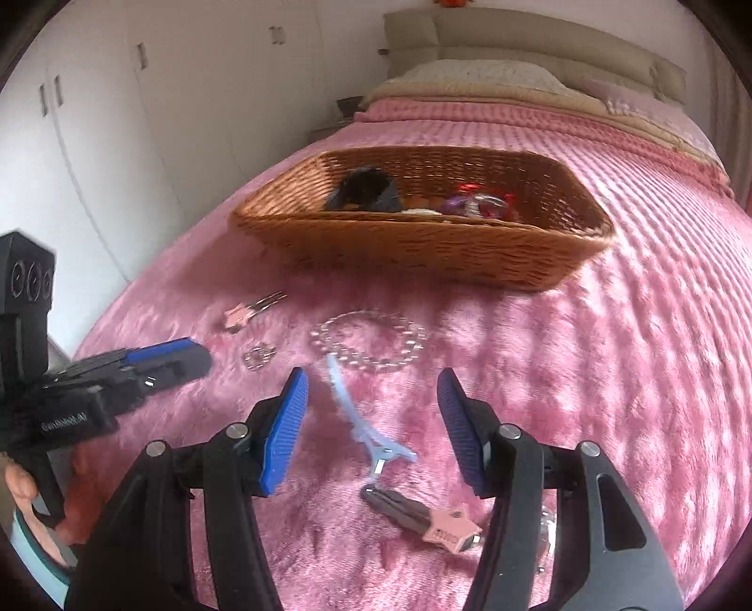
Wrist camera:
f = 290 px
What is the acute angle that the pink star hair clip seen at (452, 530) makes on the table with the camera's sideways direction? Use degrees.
32°.
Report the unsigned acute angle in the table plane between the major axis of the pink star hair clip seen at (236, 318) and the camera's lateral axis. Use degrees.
57°.
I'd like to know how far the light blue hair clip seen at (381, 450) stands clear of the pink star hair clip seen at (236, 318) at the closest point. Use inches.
3 inches.
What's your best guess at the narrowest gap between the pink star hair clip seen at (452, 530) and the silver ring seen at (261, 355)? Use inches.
4 inches.
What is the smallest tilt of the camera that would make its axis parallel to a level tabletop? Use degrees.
44°.
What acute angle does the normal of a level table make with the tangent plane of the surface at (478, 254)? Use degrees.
24°.
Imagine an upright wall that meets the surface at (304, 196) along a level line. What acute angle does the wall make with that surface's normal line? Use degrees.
74°.
